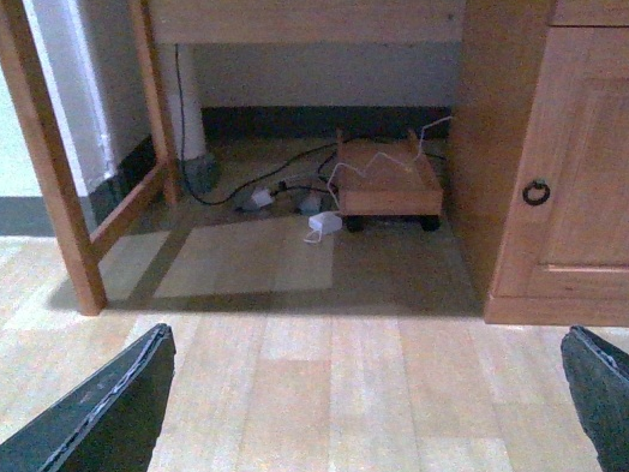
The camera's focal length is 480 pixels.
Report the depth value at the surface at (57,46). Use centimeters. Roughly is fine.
Roughly 96 centimeters from the viewpoint.
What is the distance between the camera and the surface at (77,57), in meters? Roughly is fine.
About 1.00 meters from the camera.
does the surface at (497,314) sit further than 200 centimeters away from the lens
No.
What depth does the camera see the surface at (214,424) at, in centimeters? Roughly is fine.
Around 72 centimeters.
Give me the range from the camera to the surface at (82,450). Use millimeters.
The surface at (82,450) sits about 69 millimeters away.
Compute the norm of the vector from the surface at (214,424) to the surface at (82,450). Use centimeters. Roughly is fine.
roughly 71 centimeters
